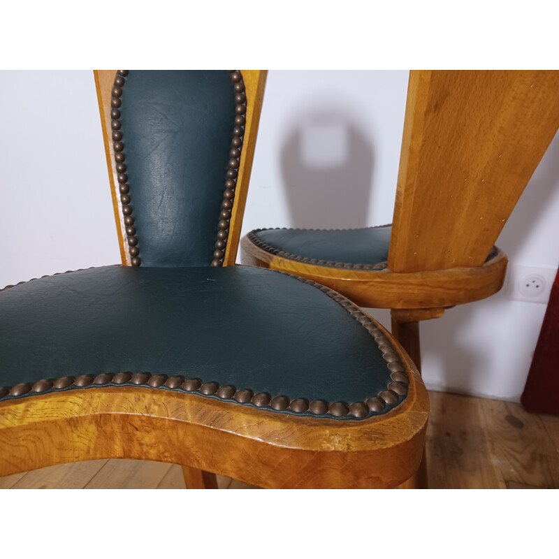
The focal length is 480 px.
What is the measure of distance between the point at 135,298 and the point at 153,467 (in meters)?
0.69

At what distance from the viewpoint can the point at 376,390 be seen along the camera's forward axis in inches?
15.0

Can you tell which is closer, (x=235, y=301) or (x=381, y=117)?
(x=235, y=301)

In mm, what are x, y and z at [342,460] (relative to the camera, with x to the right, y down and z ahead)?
(45, 130, 348)

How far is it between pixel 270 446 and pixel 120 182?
1.45ft

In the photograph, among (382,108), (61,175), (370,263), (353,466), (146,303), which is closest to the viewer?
(353,466)

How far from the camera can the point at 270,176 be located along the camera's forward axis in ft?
4.18

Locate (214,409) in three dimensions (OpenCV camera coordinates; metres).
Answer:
(-0.05, 0.10, 0.37)

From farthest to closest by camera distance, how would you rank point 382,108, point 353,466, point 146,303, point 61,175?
point 61,175, point 382,108, point 146,303, point 353,466

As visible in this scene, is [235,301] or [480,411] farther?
[480,411]

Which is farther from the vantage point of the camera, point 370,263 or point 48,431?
point 370,263

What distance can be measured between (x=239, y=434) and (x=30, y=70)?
4.69 ft

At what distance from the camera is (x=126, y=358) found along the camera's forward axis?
1.33ft

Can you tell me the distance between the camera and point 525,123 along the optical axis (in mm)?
511

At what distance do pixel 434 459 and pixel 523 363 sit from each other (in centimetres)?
40

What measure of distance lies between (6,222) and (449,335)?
1427 millimetres

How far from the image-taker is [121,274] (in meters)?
0.58

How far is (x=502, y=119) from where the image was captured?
1.66ft

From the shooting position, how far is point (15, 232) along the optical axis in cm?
160

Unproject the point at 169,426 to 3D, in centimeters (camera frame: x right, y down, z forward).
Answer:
(-9, 12, 38)

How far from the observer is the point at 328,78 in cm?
116

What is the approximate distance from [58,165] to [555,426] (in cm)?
155

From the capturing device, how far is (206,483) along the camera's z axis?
0.82 m
